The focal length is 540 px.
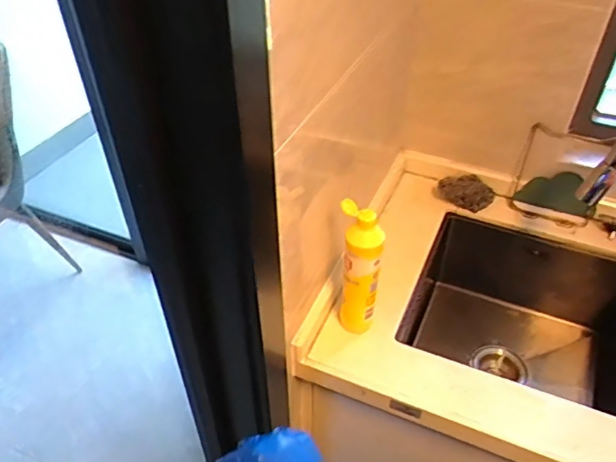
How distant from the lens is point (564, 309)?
119.9cm

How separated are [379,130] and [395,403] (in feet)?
2.055

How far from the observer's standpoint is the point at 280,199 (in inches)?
33.12

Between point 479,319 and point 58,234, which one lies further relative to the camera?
point 58,234

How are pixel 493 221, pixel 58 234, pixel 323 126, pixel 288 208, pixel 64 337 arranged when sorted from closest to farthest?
pixel 288 208
pixel 493 221
pixel 323 126
pixel 64 337
pixel 58 234

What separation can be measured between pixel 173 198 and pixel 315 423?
24.64 inches

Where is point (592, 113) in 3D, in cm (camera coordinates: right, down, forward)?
(56.6, -23.3, 106.4)

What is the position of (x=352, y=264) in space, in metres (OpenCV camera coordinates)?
(0.067, 0.051, 0.800)

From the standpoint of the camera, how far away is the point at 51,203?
203.7 centimetres

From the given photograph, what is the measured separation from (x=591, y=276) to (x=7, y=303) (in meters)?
1.925

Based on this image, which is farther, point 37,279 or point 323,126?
point 37,279

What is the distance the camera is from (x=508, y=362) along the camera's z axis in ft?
3.581

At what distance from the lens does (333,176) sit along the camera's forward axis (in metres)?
1.287

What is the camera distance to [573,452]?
0.722 meters

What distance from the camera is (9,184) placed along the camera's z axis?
1681 mm

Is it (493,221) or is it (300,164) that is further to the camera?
(300,164)

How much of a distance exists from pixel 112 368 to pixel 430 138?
1.218 metres

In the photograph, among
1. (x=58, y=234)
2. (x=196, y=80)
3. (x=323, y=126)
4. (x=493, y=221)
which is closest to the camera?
(x=196, y=80)

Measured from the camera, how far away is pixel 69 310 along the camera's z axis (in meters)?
1.918

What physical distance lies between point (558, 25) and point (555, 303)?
0.595 metres

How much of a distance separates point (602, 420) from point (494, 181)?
1.754ft

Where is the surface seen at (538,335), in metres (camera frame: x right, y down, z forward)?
(0.506, 0.231, 1.170)

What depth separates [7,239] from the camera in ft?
7.059
